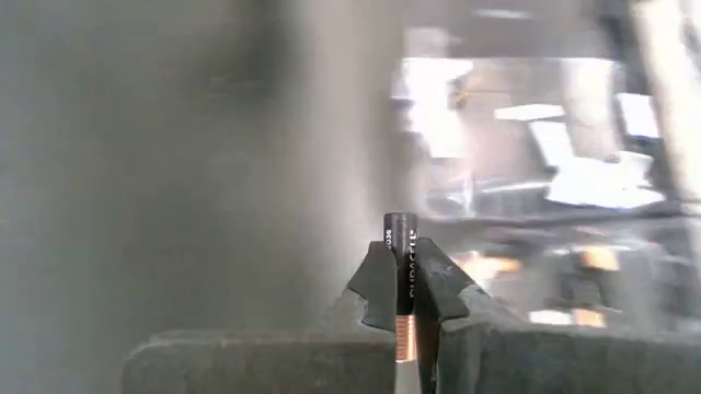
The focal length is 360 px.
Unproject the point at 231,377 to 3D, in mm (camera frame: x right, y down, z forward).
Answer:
(-12, 18, 35)

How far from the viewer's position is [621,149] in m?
0.331

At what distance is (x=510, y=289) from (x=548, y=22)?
267mm

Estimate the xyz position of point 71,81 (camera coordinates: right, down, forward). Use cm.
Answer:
(-22.1, -9.3, 27.6)

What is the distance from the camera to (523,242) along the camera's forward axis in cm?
29.8

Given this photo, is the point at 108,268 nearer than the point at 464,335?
No

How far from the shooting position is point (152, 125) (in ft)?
0.911

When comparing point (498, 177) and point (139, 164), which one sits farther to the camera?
point (498, 177)

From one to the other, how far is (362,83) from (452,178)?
0.375 feet

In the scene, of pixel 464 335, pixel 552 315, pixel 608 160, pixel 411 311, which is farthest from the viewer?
pixel 608 160

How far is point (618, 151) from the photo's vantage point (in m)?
0.330

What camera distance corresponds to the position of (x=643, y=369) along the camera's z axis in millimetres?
34

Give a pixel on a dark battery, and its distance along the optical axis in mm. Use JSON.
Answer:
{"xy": [402, 257], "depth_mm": 95}

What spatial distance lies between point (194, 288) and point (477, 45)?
32.3 cm

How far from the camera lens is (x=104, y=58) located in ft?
0.930

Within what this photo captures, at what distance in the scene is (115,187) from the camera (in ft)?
0.865

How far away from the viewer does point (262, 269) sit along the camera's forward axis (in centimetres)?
26.6

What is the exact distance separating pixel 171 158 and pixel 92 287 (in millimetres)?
106
